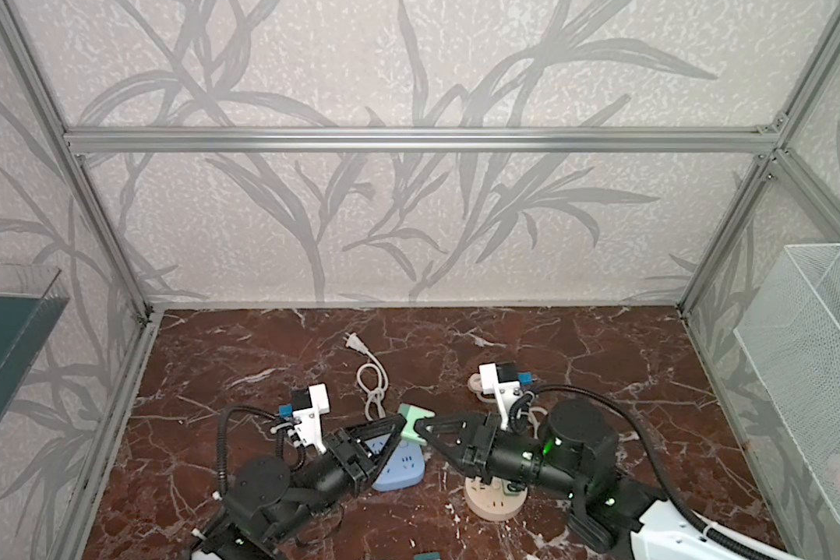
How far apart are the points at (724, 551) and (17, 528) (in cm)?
94.7
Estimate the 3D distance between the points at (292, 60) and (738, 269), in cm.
91.4
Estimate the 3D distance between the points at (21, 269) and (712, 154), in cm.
117.0
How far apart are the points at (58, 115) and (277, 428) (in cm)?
66.2
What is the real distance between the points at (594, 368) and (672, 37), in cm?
57.8
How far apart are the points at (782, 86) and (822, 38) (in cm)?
7.6
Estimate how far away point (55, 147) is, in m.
0.95
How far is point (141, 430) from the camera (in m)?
1.04
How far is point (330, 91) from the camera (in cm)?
92.7
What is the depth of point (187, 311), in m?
1.25
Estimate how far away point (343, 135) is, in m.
0.97
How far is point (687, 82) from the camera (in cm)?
92.7
